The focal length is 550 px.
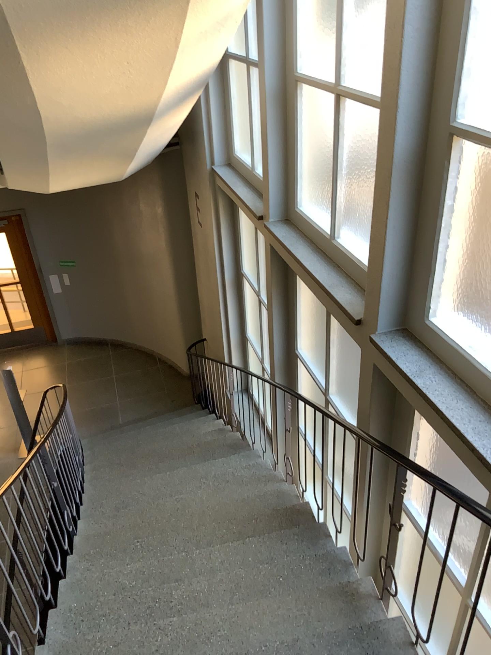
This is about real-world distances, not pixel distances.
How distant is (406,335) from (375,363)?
0.78ft

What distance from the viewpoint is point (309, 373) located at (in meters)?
4.28

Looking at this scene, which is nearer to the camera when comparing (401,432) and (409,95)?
(409,95)

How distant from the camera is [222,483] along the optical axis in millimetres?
4426

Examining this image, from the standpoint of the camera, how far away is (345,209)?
3119 millimetres

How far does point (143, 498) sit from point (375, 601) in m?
2.27

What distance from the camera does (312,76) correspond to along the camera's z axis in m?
3.21

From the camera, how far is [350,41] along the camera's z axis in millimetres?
2754

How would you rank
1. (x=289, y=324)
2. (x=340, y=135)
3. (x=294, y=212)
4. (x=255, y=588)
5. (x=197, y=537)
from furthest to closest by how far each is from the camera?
(x=289, y=324) → (x=294, y=212) → (x=197, y=537) → (x=340, y=135) → (x=255, y=588)

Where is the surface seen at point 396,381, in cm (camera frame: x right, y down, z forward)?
(72, 29, 258)

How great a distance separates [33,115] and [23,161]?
1.17 meters

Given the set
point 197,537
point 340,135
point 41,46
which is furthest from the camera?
point 197,537

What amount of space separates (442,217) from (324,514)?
2.00 meters

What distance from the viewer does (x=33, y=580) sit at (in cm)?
268

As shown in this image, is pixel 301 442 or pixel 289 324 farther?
pixel 289 324

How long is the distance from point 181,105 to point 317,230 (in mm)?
1388

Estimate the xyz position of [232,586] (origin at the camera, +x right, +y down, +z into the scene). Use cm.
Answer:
(-6, 138, 284)

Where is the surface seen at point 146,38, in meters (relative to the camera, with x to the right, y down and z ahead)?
(-0.48, -1.37, 2.65)

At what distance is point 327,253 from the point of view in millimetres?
3410

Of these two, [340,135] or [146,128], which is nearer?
[340,135]

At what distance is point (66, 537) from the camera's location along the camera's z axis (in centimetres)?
351

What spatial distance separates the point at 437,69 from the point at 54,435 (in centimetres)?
339

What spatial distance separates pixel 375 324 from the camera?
268 cm
